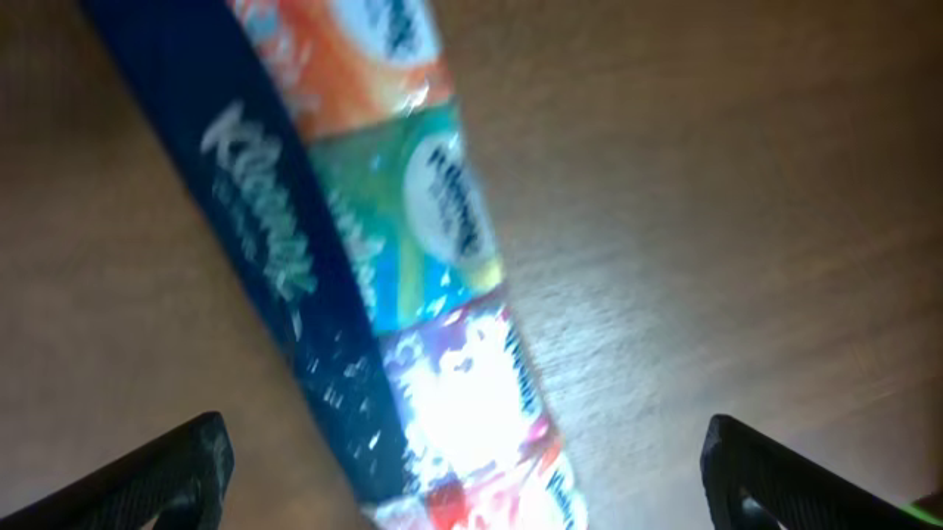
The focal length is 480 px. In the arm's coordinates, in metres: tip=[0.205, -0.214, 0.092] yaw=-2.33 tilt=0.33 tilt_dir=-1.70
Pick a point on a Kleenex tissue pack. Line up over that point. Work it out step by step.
Kleenex tissue pack: at (392, 295)
Spot straight below the gripper: (428, 357)
Gap right in the image ≈ -0.009 m
Gap up in the image ≈ 0.019 m
Image right, in the arm's axes = (cos(yaw), sin(yaw)) = (cos(-2.33), sin(-2.33)) = (-0.688, -0.725)
Image up, in the arm's axes = (-sin(yaw), cos(yaw)) = (0.725, -0.688)
Move = gap right × image right + gap up × image up = -0.009 × (-0.688, -0.725) + 0.019 × (0.725, -0.688) = (0.020, -0.007) m
New position = tip + move = (0.205, -0.214) + (0.020, -0.007) = (0.225, -0.221) m
Length of the move = √(0.020² + (-0.007)²) = 0.021 m
Lined up before moving (within 0.02 m)? 0.021 ≥ 0.02, so no
